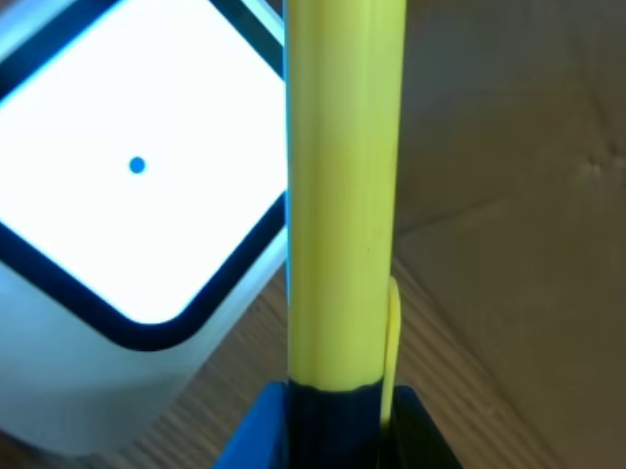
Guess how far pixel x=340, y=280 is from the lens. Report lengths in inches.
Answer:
about 2.8 inches
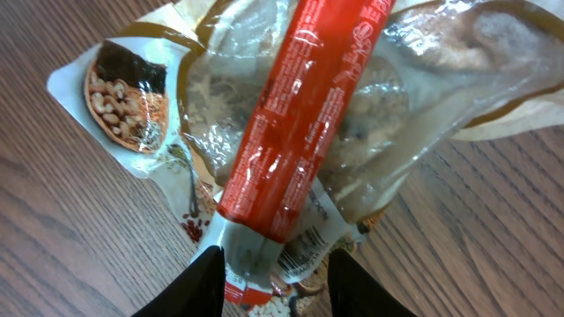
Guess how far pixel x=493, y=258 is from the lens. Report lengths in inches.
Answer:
about 5.2 inches
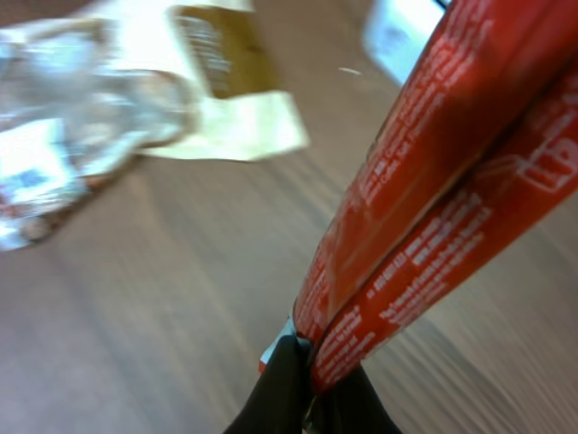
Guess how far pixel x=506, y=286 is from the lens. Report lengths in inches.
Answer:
about 10.6 inches
